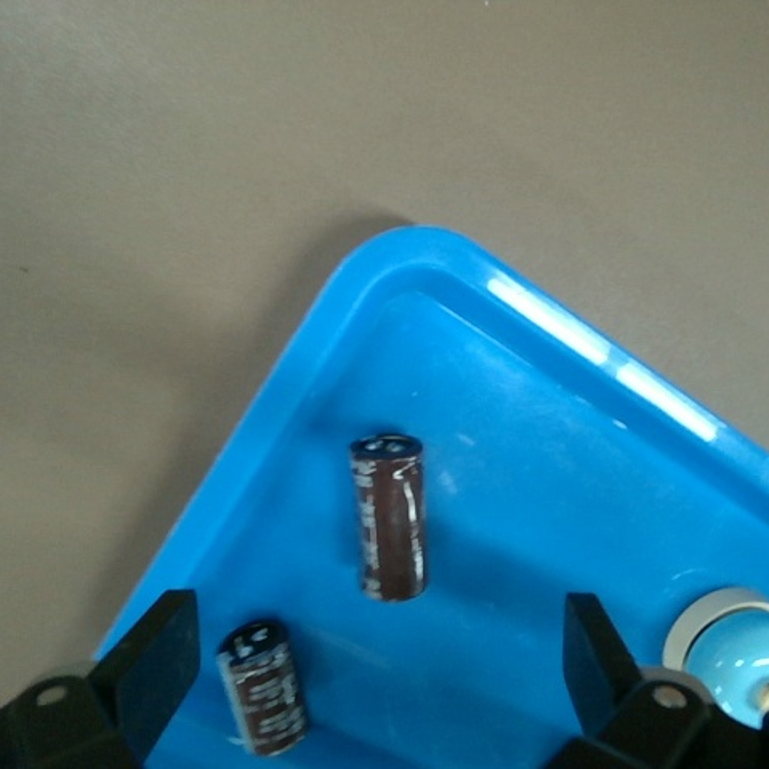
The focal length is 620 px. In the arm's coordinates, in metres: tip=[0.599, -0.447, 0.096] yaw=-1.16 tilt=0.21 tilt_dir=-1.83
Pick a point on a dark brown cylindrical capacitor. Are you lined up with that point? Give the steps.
Dark brown cylindrical capacitor: at (385, 460)
Going straight down, the gripper lands at: (359, 512)
Offset right in the picture ≈ 0.010 m
Offset up in the picture ≈ 0.021 m
Picture right, in the arm's axes = (cos(yaw), sin(yaw)) = (cos(-1.16), sin(-1.16)) = (0.399, -0.917)
Picture up, in the arm's axes = (-sin(yaw), cos(yaw)) = (0.917, 0.399)
Move = offset right × picture right + offset up × picture up = 0.010 × (0.399, -0.917) + 0.021 × (0.917, 0.399) = (0.023, -0.001) m
Goal = tip + move = (0.599, -0.447) + (0.023, -0.001) = (0.622, -0.448) m
Length of the move = √(0.023² + (-0.001)²) = 0.023 m
Lined up (within 0.02 m)? 0.023 ≥ 0.02, so no
